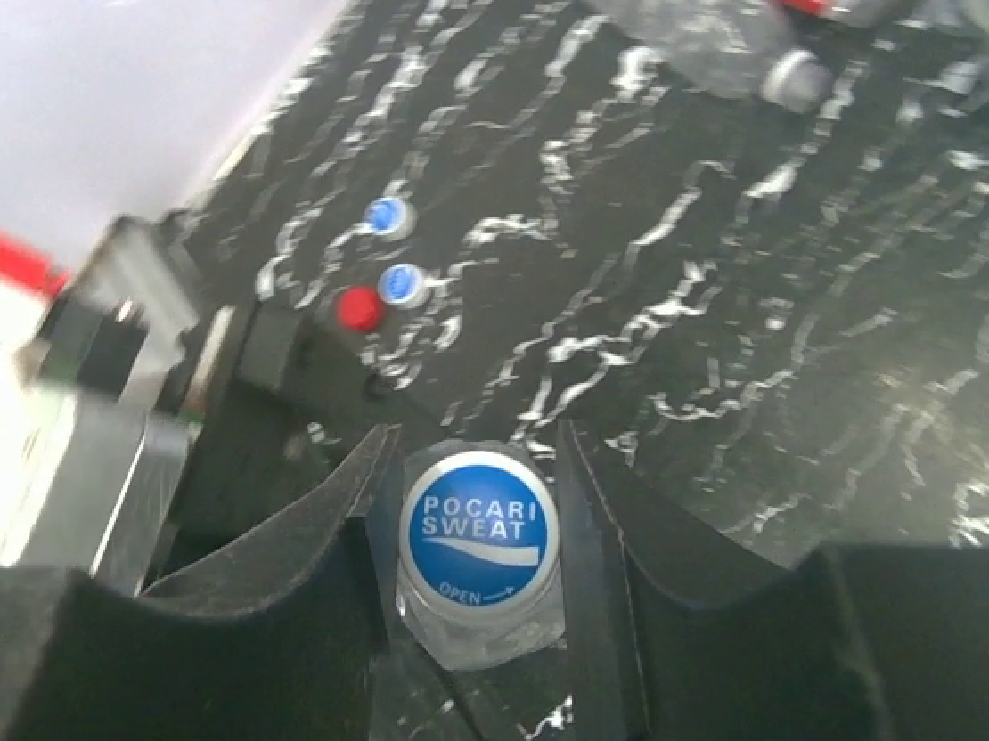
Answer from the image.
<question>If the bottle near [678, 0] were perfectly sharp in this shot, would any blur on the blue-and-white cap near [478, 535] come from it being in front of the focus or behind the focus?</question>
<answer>in front of the focus</answer>
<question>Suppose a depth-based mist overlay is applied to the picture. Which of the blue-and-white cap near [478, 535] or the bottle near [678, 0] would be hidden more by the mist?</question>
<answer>the bottle</answer>
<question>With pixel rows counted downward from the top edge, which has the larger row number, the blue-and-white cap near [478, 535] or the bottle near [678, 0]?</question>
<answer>the blue-and-white cap</answer>
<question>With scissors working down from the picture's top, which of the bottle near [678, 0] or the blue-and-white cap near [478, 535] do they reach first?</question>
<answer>the bottle</answer>
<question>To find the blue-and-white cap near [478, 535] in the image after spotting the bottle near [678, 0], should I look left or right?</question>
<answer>left</answer>
